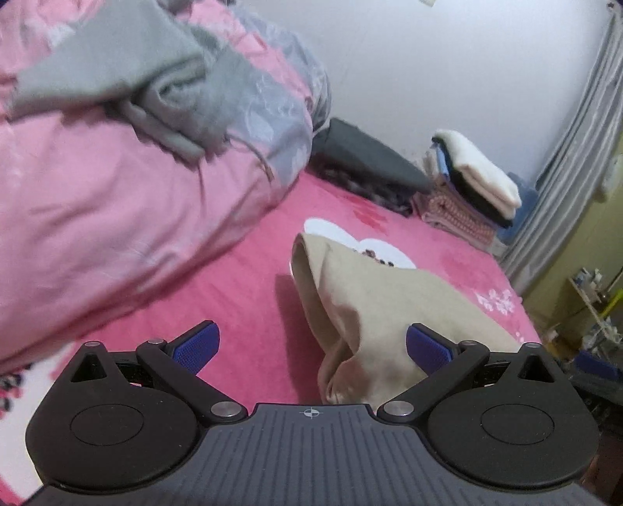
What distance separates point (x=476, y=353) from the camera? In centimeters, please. about 8.3 centimeters
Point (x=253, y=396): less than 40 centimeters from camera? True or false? true
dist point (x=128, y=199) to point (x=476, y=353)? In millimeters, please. about 240 millimeters
